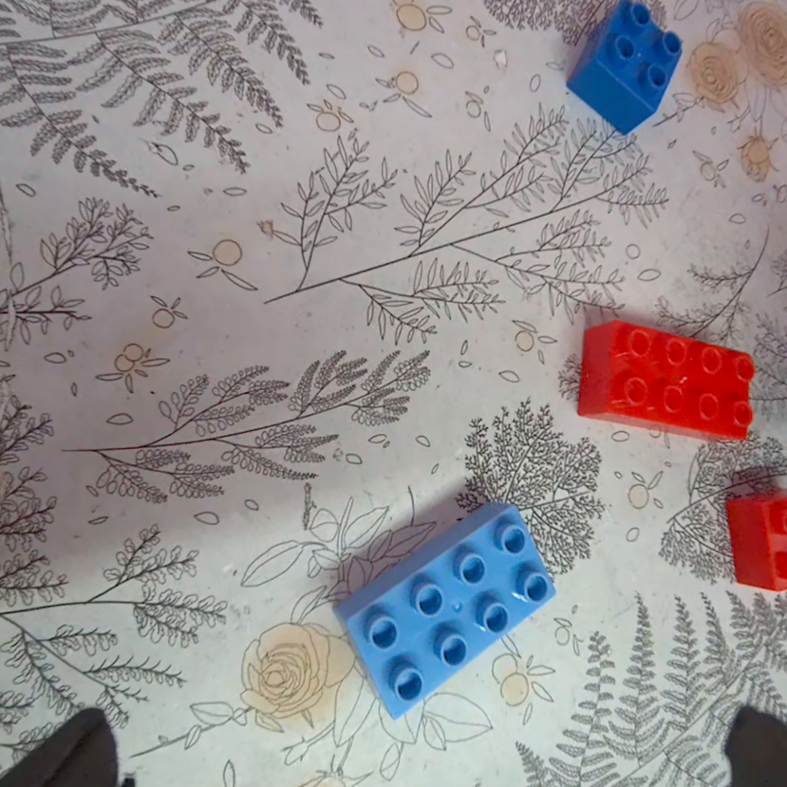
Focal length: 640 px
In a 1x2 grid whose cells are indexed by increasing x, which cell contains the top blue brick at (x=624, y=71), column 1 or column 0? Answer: column 1
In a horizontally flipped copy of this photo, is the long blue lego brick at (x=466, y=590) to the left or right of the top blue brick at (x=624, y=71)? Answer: right
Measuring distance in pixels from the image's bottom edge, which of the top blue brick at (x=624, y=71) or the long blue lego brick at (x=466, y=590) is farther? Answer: the top blue brick
